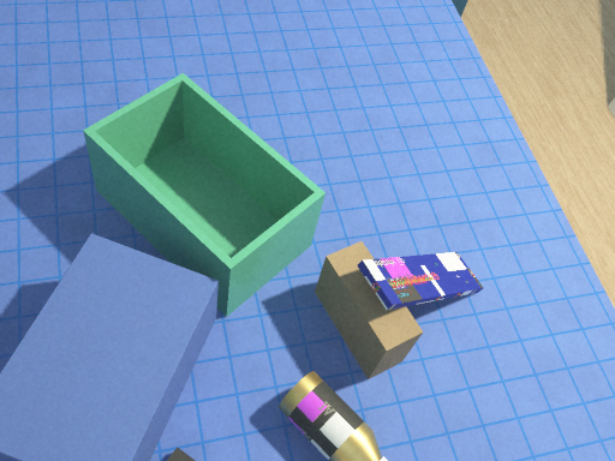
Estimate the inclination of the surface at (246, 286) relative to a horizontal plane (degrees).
90
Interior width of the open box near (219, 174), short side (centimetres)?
12.3
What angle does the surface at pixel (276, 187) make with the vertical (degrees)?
0
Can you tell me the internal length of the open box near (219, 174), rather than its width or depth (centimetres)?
21.5
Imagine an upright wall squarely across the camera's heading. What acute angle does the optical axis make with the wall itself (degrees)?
34
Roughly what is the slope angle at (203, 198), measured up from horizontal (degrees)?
0
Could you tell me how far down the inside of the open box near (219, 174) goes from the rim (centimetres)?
10.2
